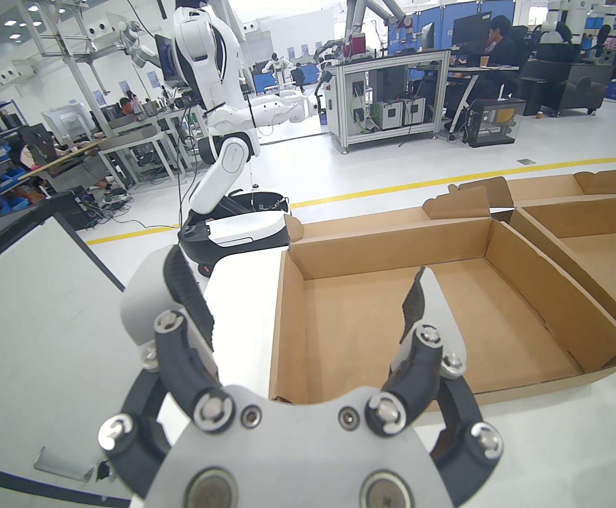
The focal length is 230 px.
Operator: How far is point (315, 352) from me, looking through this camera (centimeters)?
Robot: 28.3
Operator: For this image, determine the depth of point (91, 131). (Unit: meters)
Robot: 3.337
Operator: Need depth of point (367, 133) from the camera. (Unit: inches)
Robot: 114.2
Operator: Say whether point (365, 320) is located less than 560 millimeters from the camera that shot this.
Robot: Yes
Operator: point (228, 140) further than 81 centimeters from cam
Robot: Yes
